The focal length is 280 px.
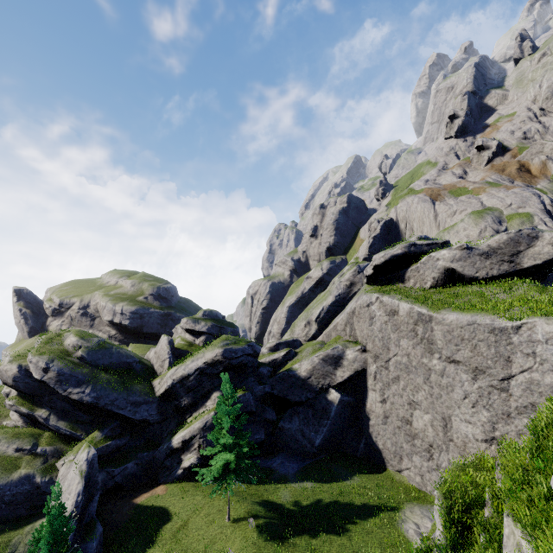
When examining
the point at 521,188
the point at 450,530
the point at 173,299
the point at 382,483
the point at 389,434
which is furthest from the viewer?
the point at 173,299

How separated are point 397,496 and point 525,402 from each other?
1388 cm

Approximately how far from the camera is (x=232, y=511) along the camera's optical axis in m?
21.9

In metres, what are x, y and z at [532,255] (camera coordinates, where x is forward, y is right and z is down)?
(27.19, 25.19, -2.08)

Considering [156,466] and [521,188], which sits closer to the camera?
[156,466]

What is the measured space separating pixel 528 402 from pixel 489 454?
5093 mm

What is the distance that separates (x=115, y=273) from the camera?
226ft

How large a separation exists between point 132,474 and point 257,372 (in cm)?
1541

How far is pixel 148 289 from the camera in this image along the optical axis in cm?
5950

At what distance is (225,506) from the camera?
73.7 ft

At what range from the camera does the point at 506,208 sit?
137 ft

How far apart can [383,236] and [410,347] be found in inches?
1353

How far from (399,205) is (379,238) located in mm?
9624

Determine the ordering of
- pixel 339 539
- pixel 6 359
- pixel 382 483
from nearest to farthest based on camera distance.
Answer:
pixel 339 539 < pixel 382 483 < pixel 6 359

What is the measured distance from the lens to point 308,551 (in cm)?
1827

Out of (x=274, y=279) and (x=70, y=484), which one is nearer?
(x=70, y=484)

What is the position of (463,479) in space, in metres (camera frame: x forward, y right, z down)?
(16.45, 11.13, 12.06)

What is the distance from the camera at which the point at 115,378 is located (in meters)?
30.0

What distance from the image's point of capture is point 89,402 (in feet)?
89.9

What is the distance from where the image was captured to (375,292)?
31.0 m

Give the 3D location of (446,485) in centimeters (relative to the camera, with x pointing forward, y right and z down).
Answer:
(1606, 986, 1212)

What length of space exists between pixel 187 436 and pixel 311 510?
12867 millimetres

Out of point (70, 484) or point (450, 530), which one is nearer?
point (450, 530)
